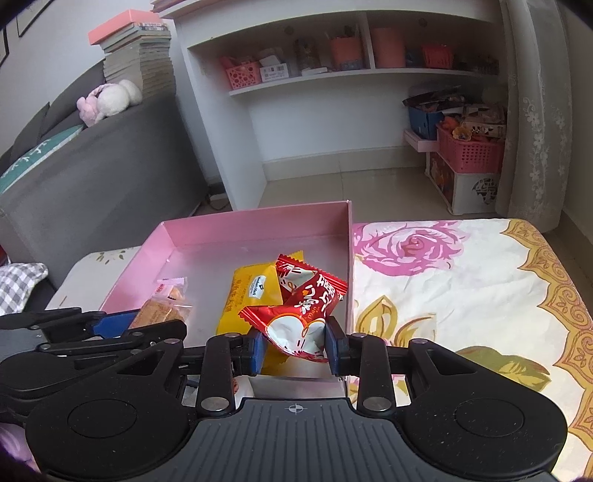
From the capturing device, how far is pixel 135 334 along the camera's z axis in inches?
5.75

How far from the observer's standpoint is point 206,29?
1.587 feet

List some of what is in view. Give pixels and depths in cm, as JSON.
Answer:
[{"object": "red-and-white candy packet", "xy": [300, 308], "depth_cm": 13.0}]

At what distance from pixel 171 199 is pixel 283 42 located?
705mm

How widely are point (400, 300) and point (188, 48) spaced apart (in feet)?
2.430

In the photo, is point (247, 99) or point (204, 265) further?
point (247, 99)

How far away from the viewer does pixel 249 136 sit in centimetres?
100.3

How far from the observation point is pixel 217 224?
33.6cm

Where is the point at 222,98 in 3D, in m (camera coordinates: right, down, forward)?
(-0.234, -0.499, 0.752)

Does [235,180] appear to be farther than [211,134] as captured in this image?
Yes

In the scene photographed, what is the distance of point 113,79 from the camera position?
2.134ft

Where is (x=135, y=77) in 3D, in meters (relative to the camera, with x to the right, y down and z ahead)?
(-0.535, -0.593, 0.659)

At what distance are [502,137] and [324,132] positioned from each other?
70.3cm

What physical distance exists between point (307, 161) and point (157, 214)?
65.7cm

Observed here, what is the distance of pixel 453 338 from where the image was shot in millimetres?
194

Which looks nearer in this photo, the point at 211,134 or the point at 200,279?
the point at 200,279

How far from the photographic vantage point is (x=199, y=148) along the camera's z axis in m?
1.066

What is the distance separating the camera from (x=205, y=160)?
110.5 cm
